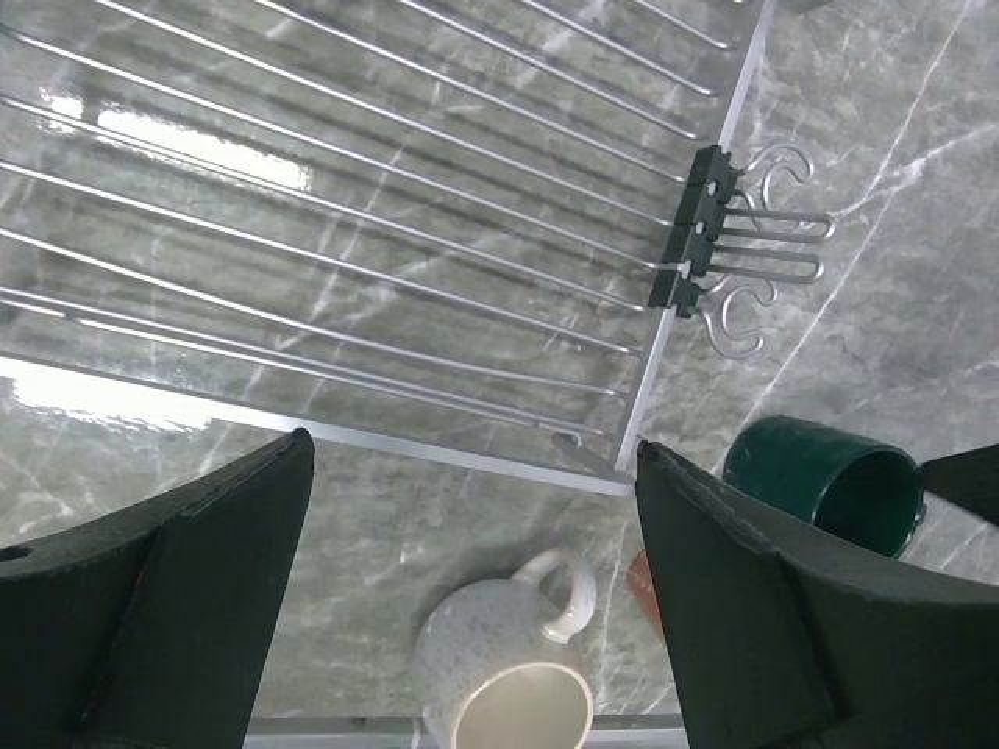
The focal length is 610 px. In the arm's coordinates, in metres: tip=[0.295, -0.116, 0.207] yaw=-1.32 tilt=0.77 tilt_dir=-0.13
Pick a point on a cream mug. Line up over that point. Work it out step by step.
Cream mug: at (501, 682)
Spot straight below the gripper: (363, 349)
Gap right in the image ≈ 0.054 m
Gap up in the image ≈ -0.161 m
Image right, in the arm's axes = (cos(yaw), sin(yaw)) = (cos(-1.32), sin(-1.32)) = (0.248, -0.969)
Image up, in the arm's axes = (-sin(yaw), cos(yaw)) = (0.969, 0.248)
Move = gap right × image right + gap up × image up = 0.054 × (0.248, -0.969) + (-0.161) × (0.969, 0.248) = (-0.143, -0.092) m
New position = tip + move = (0.295, -0.116) + (-0.143, -0.092) = (0.152, -0.208) m
Length of the move = √((-0.143)² + (-0.092)²) = 0.170 m
Lined up already (within 0.02 m)? 0.170 ≥ 0.02, so no
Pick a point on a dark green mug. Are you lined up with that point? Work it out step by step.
Dark green mug: at (851, 484)
Spot straight below the gripper: (363, 349)
Gap right in the image ≈ 0.311 m
Gap up in the image ≈ -0.094 m
Image right, in the arm's axes = (cos(yaw), sin(yaw)) = (cos(-1.32), sin(-1.32)) = (0.248, -0.969)
Image up, in the arm's axes = (-sin(yaw), cos(yaw)) = (0.969, 0.248)
Move = gap right × image right + gap up × image up = 0.311 × (0.248, -0.969) + (-0.094) × (0.969, 0.248) = (-0.014, -0.325) m
New position = tip + move = (0.295, -0.116) + (-0.014, -0.325) = (0.281, -0.441) m
Length of the move = √((-0.014)² + (-0.325)²) = 0.325 m
Lined up (within 0.02 m)? 0.325 ≥ 0.02, so no
